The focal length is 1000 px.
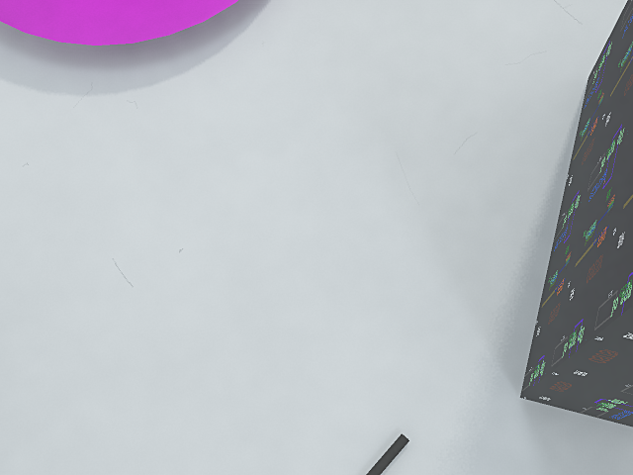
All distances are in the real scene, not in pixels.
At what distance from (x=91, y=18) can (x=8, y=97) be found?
6.2cm

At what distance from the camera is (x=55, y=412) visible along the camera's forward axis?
49.0 cm

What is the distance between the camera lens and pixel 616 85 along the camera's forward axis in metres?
0.42

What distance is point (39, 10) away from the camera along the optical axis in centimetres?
53.5

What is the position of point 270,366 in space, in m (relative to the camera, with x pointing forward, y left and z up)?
(0.492, 0.023, -0.063)

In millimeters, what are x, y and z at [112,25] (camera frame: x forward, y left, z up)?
(530, 108, 112)

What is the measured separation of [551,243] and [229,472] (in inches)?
7.66

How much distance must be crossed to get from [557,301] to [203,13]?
237mm

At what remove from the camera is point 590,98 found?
1.622 feet

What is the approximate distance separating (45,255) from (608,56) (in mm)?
294

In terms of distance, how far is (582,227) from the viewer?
418 millimetres

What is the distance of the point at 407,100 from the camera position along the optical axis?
529mm

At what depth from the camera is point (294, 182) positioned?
519mm

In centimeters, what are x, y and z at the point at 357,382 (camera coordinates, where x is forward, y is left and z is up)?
(48.8, -2.0, -7.1)

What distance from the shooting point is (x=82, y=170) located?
52.5 cm

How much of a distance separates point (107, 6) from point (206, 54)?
2.31 inches

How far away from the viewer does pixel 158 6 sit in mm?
535

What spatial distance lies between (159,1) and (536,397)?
0.928 feet
